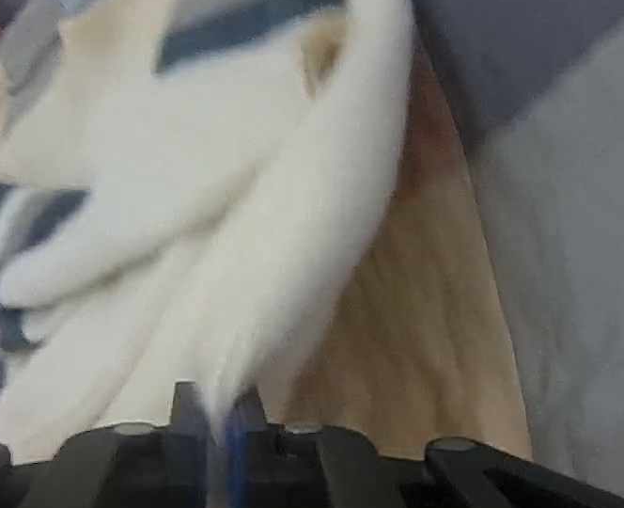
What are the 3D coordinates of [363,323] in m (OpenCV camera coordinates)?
(0.025, 0.033, 0.333)

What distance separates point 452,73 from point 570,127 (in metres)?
0.083

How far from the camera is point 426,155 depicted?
1.115 ft

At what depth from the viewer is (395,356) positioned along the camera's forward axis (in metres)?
0.314

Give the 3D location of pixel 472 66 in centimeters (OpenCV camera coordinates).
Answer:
(8.2, -9.2, 33.5)

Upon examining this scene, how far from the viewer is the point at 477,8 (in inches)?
13.61

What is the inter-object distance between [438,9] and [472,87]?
65 millimetres

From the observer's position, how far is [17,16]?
3.018 ft

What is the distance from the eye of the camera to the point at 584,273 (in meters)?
0.257

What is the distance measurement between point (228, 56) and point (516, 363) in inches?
10.47

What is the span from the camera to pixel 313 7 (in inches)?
15.43

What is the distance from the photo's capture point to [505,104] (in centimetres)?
31.1

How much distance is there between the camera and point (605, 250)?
0.253 meters

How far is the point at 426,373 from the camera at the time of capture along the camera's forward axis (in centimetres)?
29.8

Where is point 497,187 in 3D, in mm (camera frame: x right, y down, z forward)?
(82, -28, 300)
